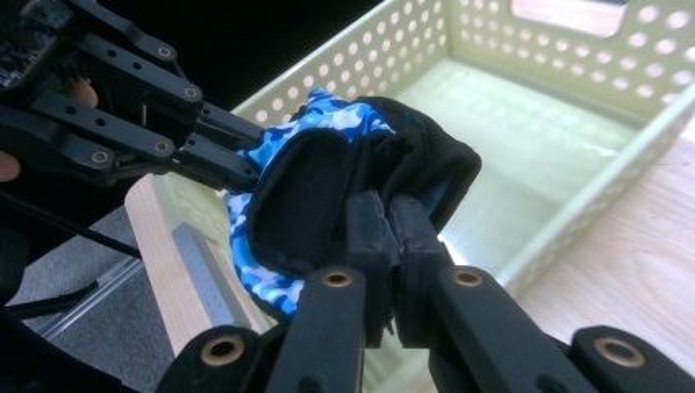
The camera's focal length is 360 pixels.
Which is nearer to us in this shot, point (418,292) or point (487,212)? Reply in plain English.
=> Point (418,292) is the nearer one.
What's nearer the camera in this picture, point (212,316) or point (579,133)? Reply in plain English.
=> The nearer one is point (212,316).
How far is point (487,256) from where the picture was taken? Reply in plain English.
=> Somewhere near 222 mm.
Estimate the distance between the camera and point (659,331). Reply in plain English.
=> Roughly 176 mm from the viewpoint.
